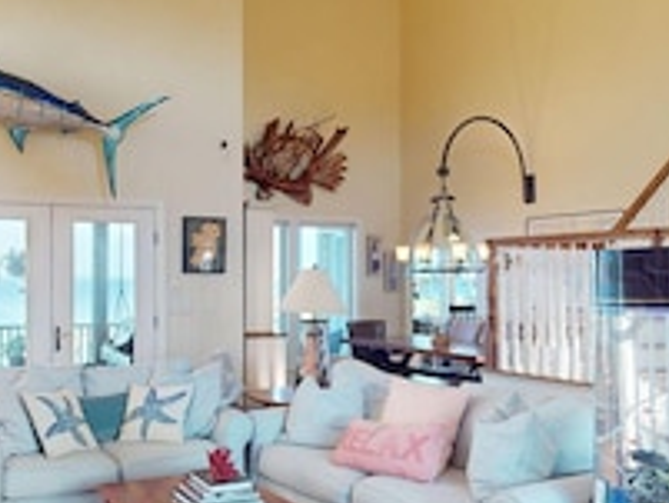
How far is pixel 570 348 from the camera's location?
217 inches

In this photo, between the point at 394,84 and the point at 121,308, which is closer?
the point at 121,308

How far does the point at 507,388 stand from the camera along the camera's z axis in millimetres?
4252

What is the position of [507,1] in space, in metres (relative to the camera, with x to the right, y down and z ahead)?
(1.59, -2.39, 8.04)

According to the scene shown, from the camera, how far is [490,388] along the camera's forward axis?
164 inches

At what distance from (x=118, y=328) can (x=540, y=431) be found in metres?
4.27

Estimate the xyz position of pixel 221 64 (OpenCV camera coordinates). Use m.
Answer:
(-1.07, -1.66, 7.14)

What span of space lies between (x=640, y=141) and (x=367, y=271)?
333 cm

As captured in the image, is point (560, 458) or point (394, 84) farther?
point (394, 84)

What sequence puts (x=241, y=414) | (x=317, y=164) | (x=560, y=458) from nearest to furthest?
1. (x=560, y=458)
2. (x=241, y=414)
3. (x=317, y=164)

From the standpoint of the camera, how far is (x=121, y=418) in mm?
4411

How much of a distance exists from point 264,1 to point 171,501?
643 cm

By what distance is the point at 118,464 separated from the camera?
4.02m

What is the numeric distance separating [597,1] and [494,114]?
144 centimetres

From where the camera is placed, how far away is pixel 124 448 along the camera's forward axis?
422cm

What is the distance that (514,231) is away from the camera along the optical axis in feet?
25.7

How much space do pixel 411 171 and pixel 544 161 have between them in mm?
1966

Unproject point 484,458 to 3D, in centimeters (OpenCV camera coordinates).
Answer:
(58, 85, 333)

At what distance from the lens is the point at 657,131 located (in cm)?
669

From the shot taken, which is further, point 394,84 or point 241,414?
point 394,84

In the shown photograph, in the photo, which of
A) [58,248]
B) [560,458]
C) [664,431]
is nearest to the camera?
[664,431]

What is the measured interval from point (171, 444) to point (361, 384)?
1095 millimetres

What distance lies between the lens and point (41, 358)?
6268 mm
